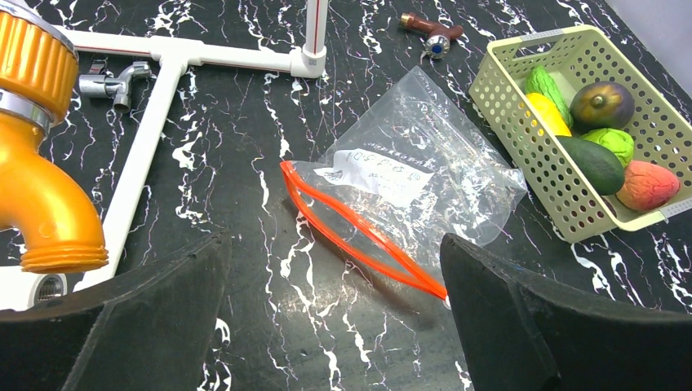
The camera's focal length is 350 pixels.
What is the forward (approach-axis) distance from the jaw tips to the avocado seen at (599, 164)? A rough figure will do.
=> 21 cm
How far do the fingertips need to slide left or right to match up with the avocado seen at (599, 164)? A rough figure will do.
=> 30 cm right
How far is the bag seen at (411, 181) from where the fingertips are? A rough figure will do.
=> 22 cm
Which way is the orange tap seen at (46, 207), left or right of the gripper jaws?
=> left
